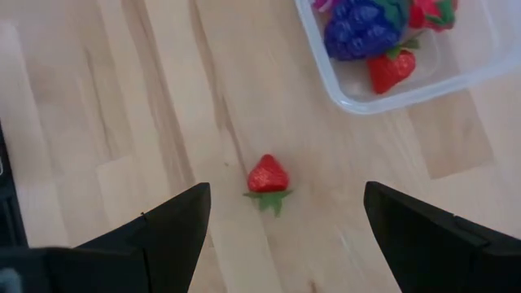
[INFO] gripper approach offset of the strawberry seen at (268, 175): 8.0cm.
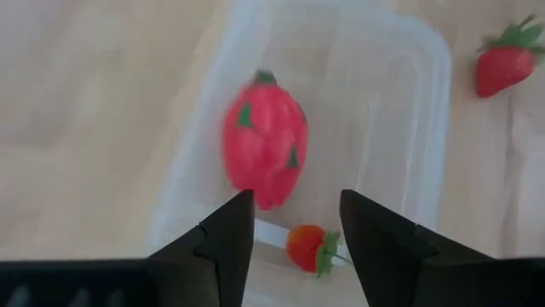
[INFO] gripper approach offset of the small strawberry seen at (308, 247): 2.7cm.
